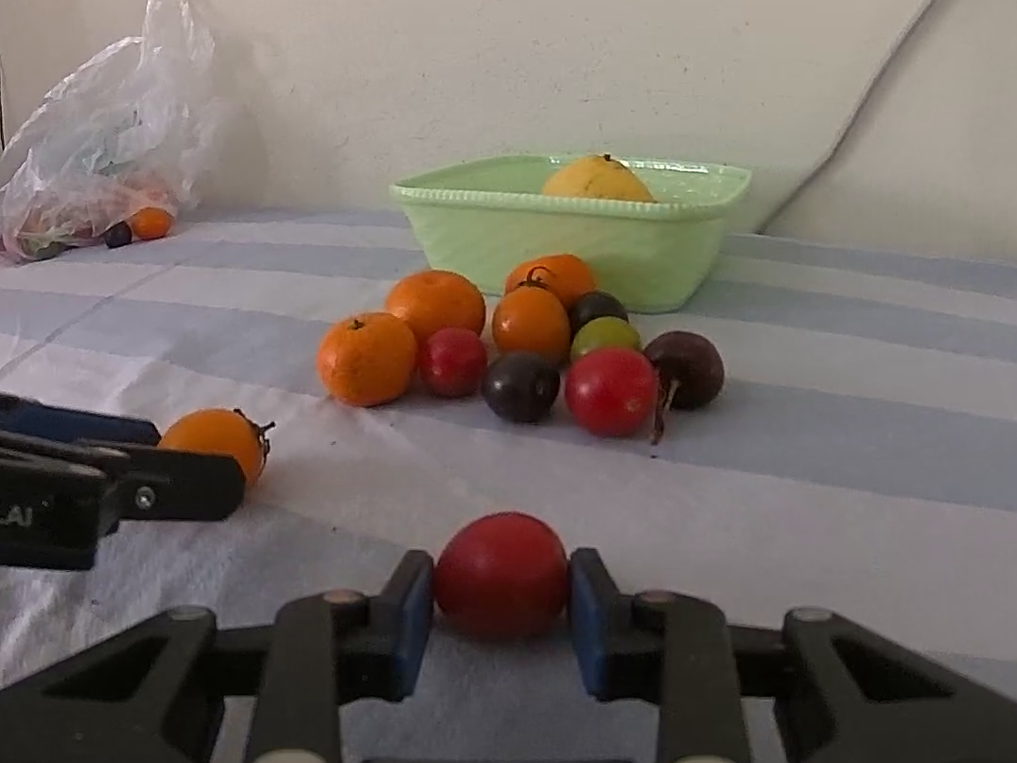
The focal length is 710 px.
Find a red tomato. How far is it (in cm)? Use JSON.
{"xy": [500, 575], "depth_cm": 13.3}
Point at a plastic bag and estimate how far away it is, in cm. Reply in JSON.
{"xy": [108, 163], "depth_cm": 49.5}
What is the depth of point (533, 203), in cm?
29.0
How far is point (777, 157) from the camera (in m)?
0.43
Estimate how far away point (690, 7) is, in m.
0.40
